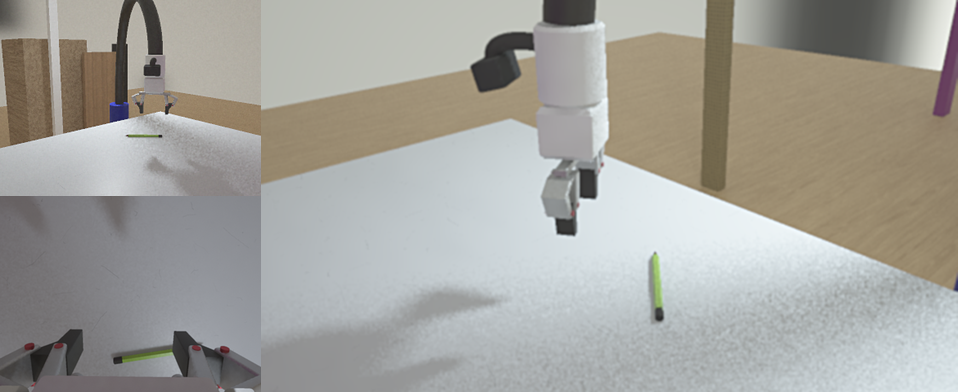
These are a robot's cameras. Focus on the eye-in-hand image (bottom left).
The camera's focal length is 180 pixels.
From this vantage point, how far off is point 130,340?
22.4cm
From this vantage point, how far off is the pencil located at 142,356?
22.0cm
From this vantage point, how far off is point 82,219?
19.3cm
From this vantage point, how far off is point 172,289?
21.0cm
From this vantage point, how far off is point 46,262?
20.2cm
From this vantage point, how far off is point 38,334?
22.2cm
